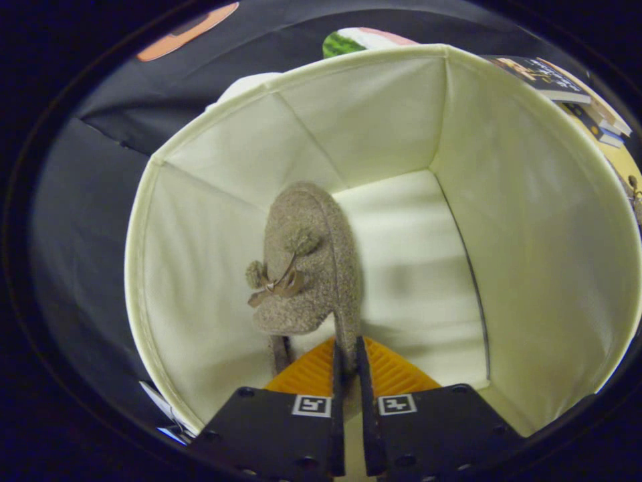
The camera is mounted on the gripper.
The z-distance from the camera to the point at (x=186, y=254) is 12.5 centimetres.
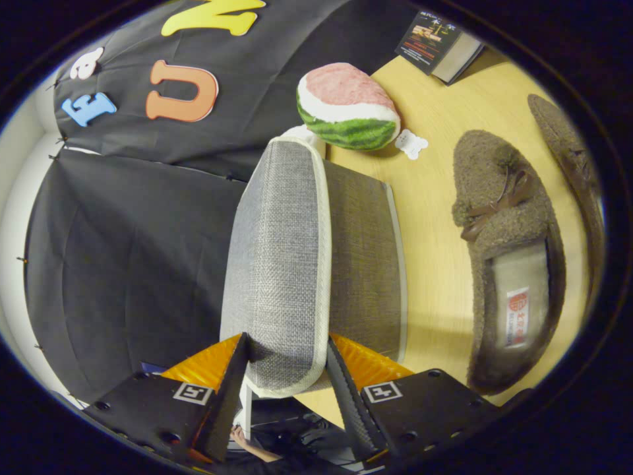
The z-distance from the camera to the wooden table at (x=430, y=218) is 23.4 centimetres.
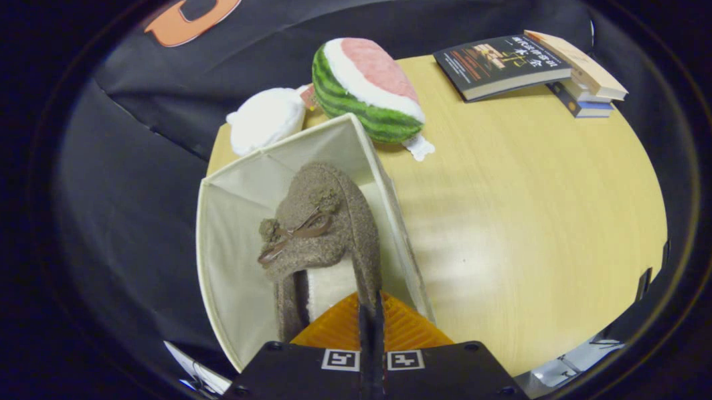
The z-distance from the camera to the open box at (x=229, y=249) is 21.9 centimetres.
